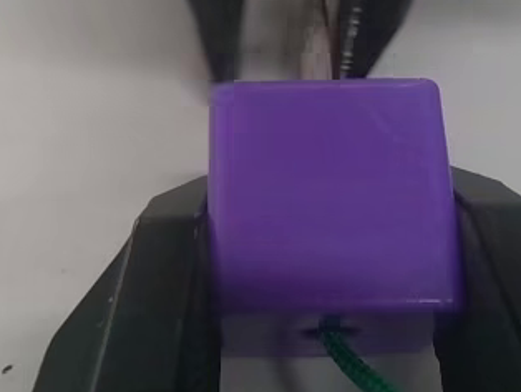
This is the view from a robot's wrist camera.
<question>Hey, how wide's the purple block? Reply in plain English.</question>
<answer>In reality, the purple block is 0.028 m wide.</answer>
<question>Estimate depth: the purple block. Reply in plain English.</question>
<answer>By my estimate, the purple block is 0.076 m from the camera.</answer>
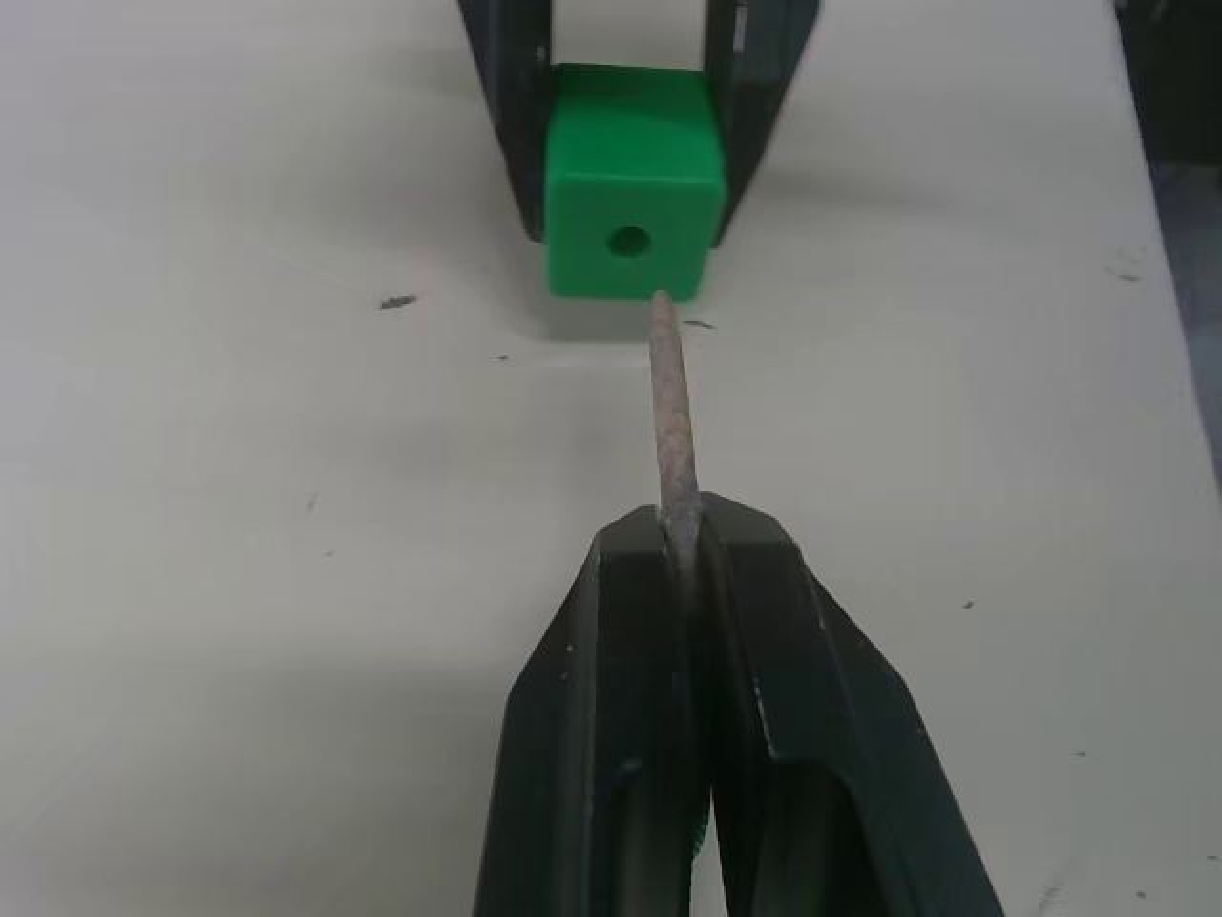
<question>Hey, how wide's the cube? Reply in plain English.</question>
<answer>In reality, the cube is 0.028 m wide.</answer>
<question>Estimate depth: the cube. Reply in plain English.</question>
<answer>By my estimate, the cube is 0.118 m from the camera.</answer>
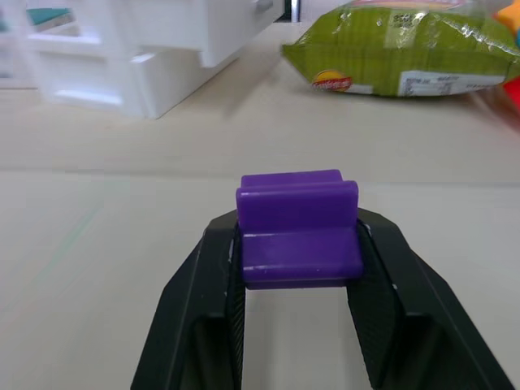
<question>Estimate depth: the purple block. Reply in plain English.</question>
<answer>By my estimate, the purple block is 0.078 m from the camera.</answer>
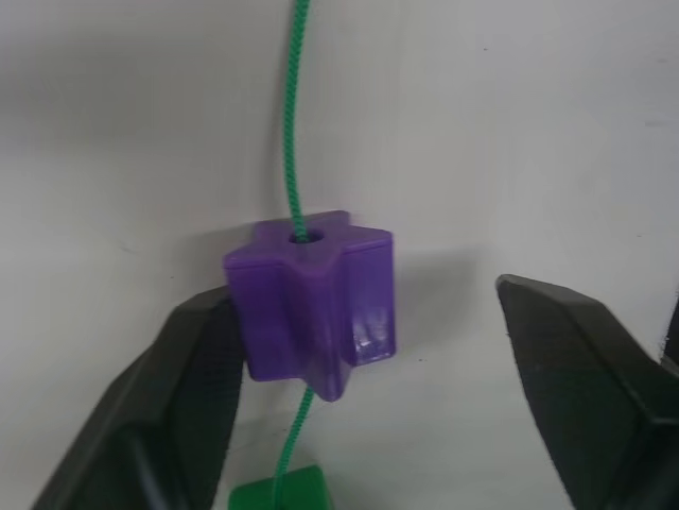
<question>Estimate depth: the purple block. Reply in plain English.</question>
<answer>By my estimate, the purple block is 0.077 m from the camera.</answer>
